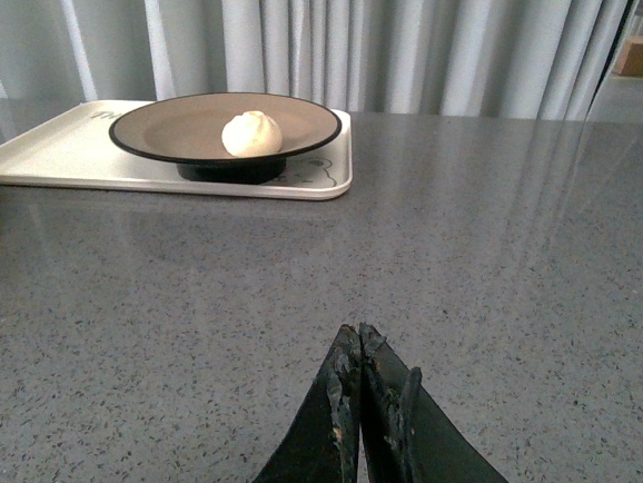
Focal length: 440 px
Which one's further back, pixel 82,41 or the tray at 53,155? pixel 82,41
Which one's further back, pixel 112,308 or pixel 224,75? pixel 224,75
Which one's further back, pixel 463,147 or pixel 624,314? pixel 463,147
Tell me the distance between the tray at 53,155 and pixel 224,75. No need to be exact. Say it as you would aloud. eleven inches
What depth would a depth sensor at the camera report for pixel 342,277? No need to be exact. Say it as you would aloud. twelve inches
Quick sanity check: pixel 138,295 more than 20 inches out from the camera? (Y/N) N
